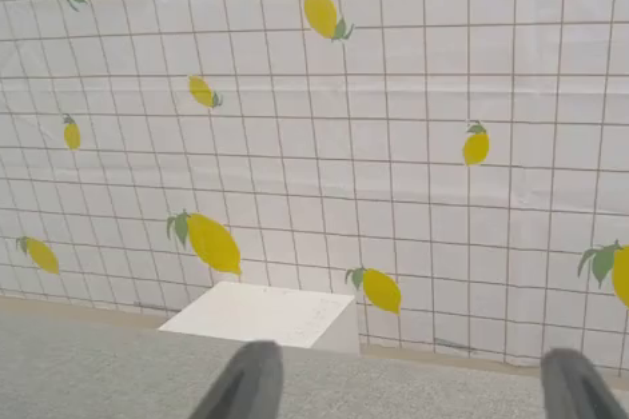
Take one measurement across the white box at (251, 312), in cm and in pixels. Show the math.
True span ~ 23.8 cm
Endpoints: (189, 305), (357, 325)
Span in pixels = sqrt((357 - 189)**2 + (325 - 305)**2) = 169 px
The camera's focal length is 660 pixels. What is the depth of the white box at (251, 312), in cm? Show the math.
Depth = focal length * true span / span in pixels = 660 * 23.8 / 169 = 92.9 cm
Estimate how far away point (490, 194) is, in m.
0.78
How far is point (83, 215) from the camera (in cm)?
102.1
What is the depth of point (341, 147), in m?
0.82
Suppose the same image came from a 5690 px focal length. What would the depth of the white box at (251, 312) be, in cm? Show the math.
Depth = focal length * true span / span in pixels = 5690 * 23.8 / 169 = 801.3 cm
